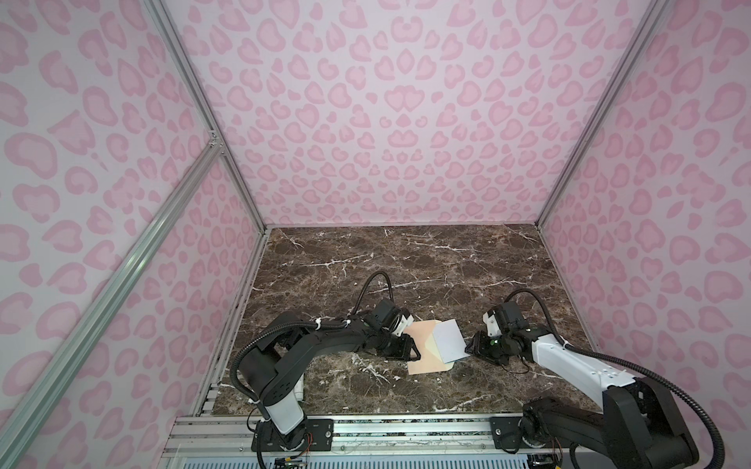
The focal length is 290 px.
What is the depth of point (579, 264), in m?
1.05
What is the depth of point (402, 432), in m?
0.76
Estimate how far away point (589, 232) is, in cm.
100.4
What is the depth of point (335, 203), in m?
1.19
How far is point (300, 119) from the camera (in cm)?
93.6
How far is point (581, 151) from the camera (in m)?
0.98
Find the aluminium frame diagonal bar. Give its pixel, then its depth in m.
(178, 196), 0.756 m
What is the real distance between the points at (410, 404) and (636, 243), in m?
0.77
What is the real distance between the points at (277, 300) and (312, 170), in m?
0.48
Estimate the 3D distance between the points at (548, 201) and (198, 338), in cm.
133.1
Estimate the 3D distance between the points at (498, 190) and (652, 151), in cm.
46.3
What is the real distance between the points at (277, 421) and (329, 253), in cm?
64.4
